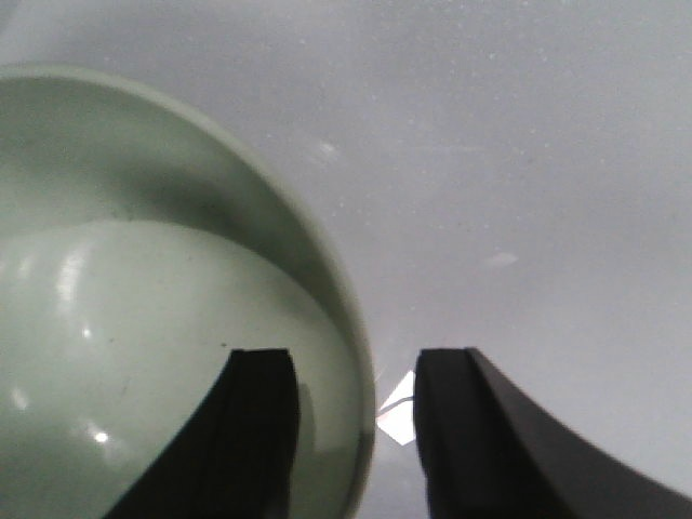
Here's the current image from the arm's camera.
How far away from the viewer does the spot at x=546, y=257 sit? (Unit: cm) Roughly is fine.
Close to 16 cm.
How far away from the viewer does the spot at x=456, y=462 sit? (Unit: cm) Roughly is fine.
Close to 8 cm.
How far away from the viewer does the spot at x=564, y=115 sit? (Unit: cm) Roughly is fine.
Close to 15 cm.
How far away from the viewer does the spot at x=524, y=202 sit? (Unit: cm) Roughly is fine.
Close to 16 cm.
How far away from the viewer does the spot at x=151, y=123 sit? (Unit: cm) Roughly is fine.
Close to 14 cm.
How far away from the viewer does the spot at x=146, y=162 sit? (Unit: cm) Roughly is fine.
Close to 15 cm.
